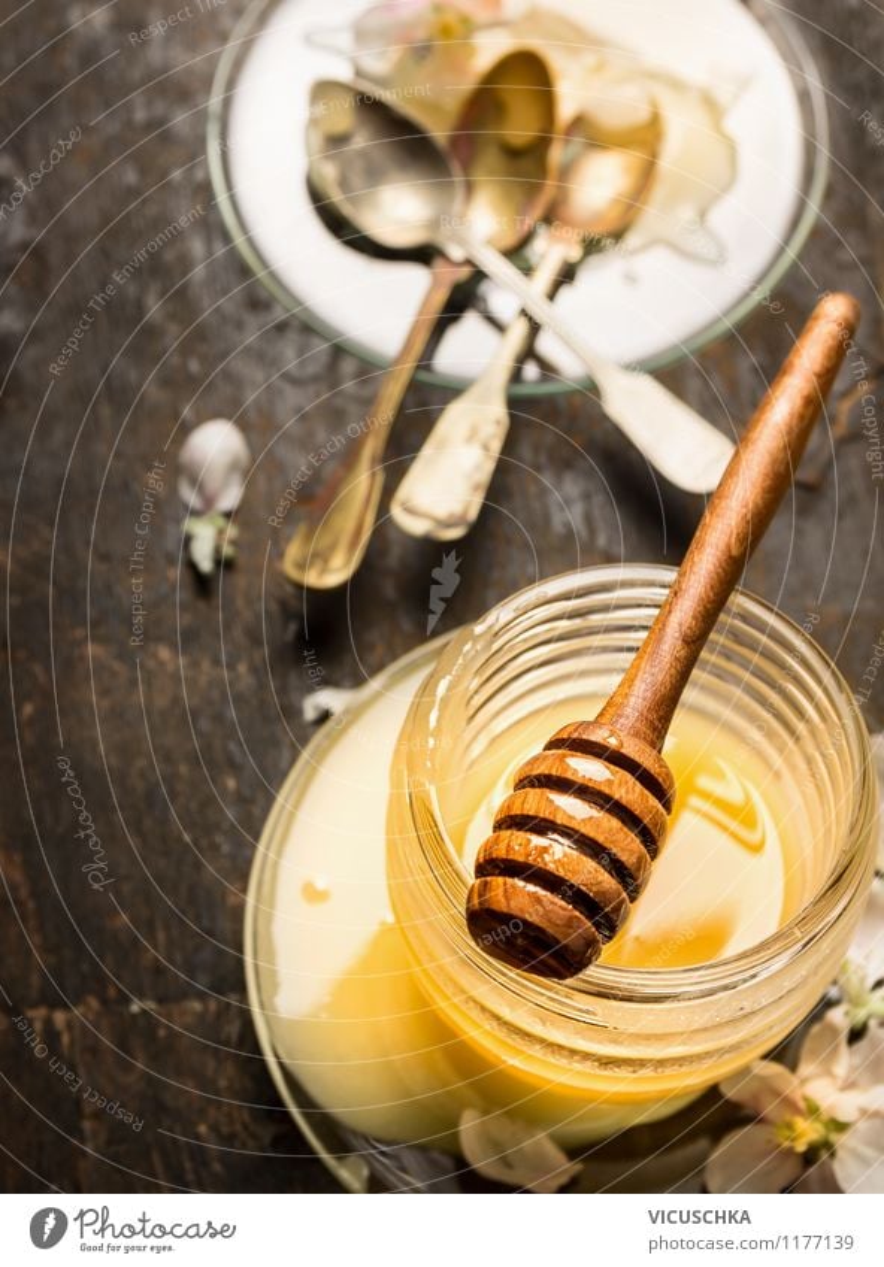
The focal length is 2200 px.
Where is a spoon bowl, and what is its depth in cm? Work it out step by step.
Position in the image: (380, 166)
Edges: (311, 91), (438, 229)
Size in pixels = √((438 - 311)² + (229 - 91)²) = 188 px
Physical size ≈ 4.3 cm
Distance = focal length × physical size / size in pixels = 2200 × 4.3 / 188 = 50.3 cm
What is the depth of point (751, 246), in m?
0.499
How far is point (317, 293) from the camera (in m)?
0.496
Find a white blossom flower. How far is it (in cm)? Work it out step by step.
Position in the image: (212, 490)
Edges: (206, 575), (217, 418)
Size in pixels = √((217 - 206)² + (575 - 418)²) = 157 px
Physical size ≈ 3.5 cm
Distance = focal length × physical size / size in pixels = 2200 × 3.5 / 157 = 49.0 cm
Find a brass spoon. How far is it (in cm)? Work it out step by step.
Position in the image: (386, 214)
Edges: (314, 585), (506, 57)
Size in pixels = √((506 - 314)² + (585 - 57)²) = 562 px
Physical size ≈ 12.8 cm
Distance = focal length × physical size / size in pixels = 2200 × 12.8 / 562 = 50.1 cm
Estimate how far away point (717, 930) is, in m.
0.411
